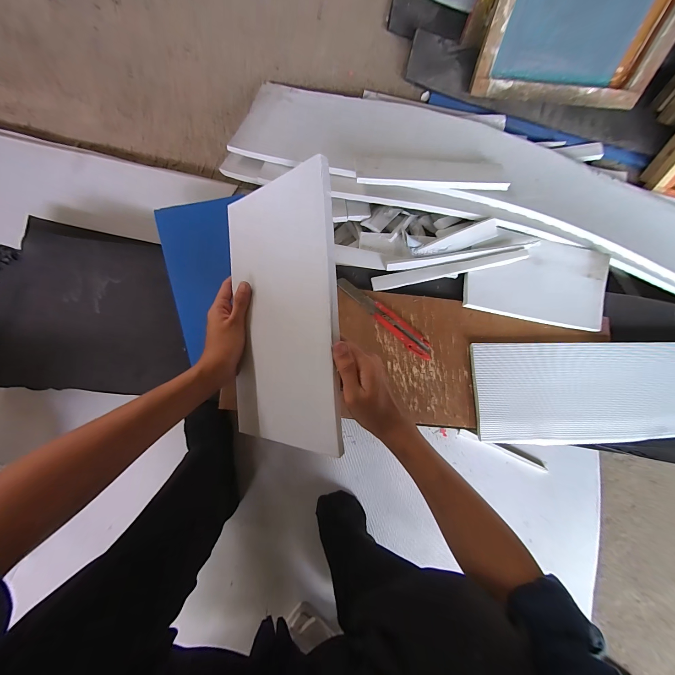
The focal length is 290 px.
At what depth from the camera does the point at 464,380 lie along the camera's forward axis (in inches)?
20.15

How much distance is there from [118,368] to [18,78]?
26.99 inches

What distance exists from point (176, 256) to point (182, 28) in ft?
1.943

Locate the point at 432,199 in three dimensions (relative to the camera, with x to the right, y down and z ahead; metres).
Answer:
(0.178, -0.258, 0.538)

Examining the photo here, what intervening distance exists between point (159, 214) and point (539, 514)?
2.904ft

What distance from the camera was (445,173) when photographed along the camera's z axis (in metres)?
0.532

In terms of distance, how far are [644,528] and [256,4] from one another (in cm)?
147.8

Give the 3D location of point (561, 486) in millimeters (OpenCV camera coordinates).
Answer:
(443, 294, 569)

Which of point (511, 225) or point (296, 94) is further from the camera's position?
point (296, 94)

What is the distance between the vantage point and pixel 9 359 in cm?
43.6

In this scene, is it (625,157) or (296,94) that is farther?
(625,157)

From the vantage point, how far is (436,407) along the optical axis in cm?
49.9

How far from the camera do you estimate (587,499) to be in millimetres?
564

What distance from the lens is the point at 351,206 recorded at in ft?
1.844

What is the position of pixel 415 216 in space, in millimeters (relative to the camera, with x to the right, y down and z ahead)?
(153, -236, 562)

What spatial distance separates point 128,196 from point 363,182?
1.471ft

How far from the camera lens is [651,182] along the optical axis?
686 millimetres

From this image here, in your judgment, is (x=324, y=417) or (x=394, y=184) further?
(x=394, y=184)

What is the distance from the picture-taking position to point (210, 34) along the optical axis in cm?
65.2

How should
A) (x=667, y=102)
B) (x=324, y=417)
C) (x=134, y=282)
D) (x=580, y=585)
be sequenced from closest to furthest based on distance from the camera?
(x=324, y=417)
(x=134, y=282)
(x=580, y=585)
(x=667, y=102)

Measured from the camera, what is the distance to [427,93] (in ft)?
2.263

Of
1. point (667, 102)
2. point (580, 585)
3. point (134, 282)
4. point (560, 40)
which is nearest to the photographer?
point (134, 282)

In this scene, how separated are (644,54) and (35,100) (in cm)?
127.1
